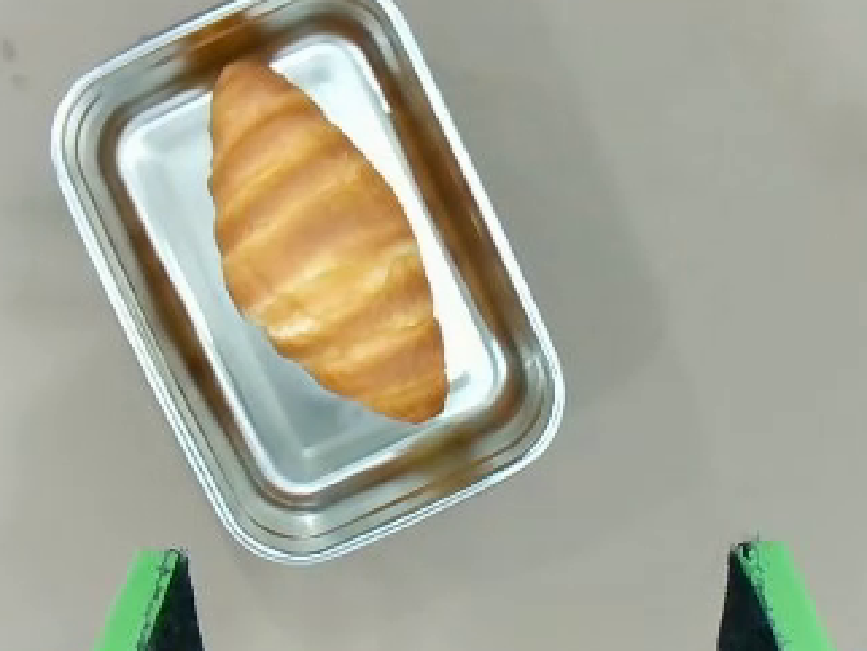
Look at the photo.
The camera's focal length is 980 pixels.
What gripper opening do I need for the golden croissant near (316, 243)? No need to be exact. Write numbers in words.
Seven centimetres.
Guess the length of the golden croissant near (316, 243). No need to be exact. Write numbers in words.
Thirteen centimetres.
